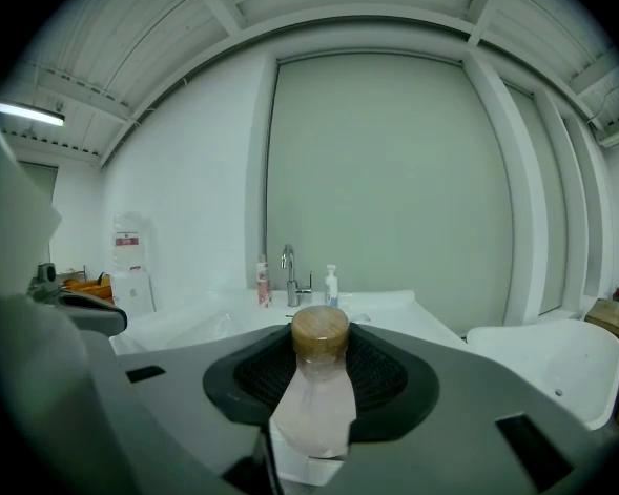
Operator: Give me the range from the camera to the spot at [192, 274]. In meters, please. A rough figure will do.
Robot: The depth is 0.85 metres.
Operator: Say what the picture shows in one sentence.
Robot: A gripper holds a clear container with a wood-look lid in front of a white sink area in a bright, white-walled room.
Operator: quick check: the spot at [448, 206] or the spot at [335, 108] closer to cam?
Robot: The spot at [448, 206] sits closer.
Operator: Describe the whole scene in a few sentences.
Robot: A wide-angle view looks over a grey gripper with a clear, tan-capped container at its center. Behind it are a white counter with a metal faucet and bottles, and a white tub-like basin to the right. The room has white walls, large pale covered windows and a ribbed white ceiling with beams.
Operator: Is it the tan round cap located at [321, 331] or the spot at [424, 330] that's closer to the camera?
Robot: The tan round cap located at [321, 331] is in front.
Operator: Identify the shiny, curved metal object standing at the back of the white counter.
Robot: It is a faucet.
